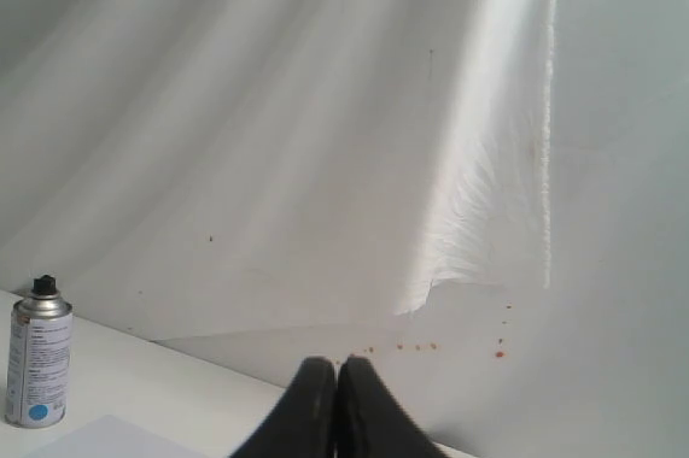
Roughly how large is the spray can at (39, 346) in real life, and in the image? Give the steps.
Physical size ≈ 16.8 cm
Opposite edges: (34, 427), (44, 275)
Size in pixels = √((44 - 34)² + (427 - 275)²) = 152 px
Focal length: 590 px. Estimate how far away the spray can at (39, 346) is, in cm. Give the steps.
Depth = focal length · physical size / size in pixels = 590 · 16.8 / 152 = 65.2 cm
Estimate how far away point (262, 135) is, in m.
0.78
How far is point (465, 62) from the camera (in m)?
0.65
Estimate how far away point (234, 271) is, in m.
0.83
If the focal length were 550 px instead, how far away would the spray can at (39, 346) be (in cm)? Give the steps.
Depth = focal length · physical size / size in pixels = 550 · 16.8 / 152 = 60.8 cm
